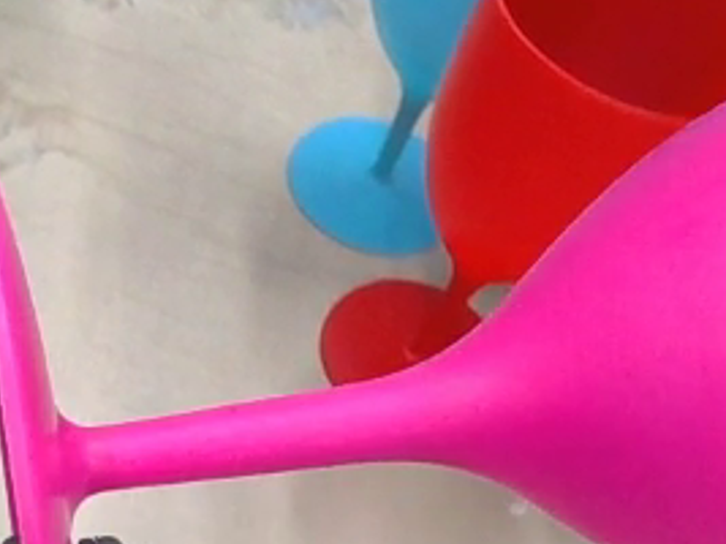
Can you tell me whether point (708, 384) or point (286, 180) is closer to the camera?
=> That would be point (708, 384).
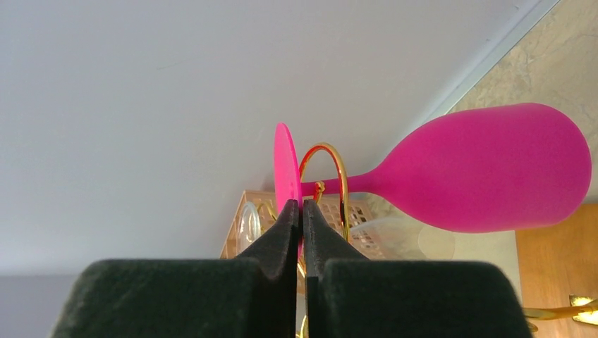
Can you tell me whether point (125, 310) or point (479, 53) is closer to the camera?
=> That would be point (125, 310).
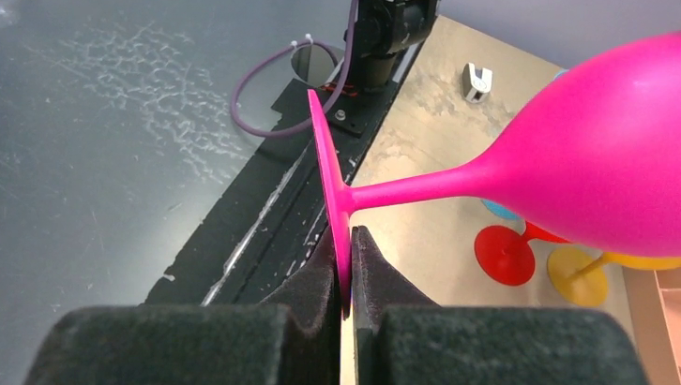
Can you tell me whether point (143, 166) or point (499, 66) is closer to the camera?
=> That would be point (143, 166).
